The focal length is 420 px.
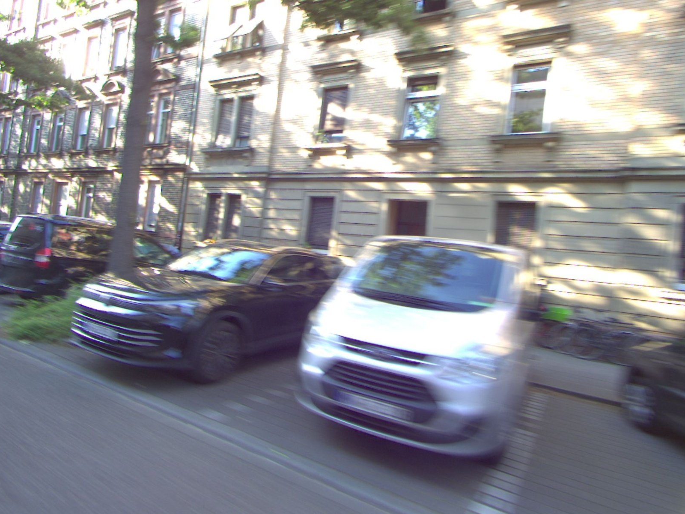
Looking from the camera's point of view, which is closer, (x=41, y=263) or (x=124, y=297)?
(x=124, y=297)

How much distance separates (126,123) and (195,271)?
298 cm

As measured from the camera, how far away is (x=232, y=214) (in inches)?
612

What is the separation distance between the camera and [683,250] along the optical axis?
8892 millimetres

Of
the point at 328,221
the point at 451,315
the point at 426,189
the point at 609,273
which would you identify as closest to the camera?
the point at 451,315

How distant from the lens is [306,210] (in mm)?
13841

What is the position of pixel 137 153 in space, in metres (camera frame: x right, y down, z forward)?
(-3.34, -1.62, 6.98)

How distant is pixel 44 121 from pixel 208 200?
13.4 m

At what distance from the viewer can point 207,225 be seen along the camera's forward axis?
631 inches

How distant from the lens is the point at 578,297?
975cm

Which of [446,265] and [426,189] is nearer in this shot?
[446,265]

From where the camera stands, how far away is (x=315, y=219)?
45.4 feet

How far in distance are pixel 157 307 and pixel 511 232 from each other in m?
8.97

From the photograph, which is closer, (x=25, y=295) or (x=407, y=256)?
(x=407, y=256)

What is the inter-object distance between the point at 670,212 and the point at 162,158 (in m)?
17.0

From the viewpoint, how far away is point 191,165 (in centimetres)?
1662

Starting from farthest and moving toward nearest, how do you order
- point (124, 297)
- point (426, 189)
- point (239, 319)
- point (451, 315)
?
point (426, 189), point (239, 319), point (124, 297), point (451, 315)

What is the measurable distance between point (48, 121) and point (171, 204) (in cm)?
1126

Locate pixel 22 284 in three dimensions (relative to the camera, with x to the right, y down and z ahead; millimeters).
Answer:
(-5619, 462, 7520)

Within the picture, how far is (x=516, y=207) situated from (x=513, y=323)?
26.1ft

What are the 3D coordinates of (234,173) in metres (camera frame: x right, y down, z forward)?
(-3.84, -2.84, 15.16)

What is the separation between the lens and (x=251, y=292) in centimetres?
524

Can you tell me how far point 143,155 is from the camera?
7177mm
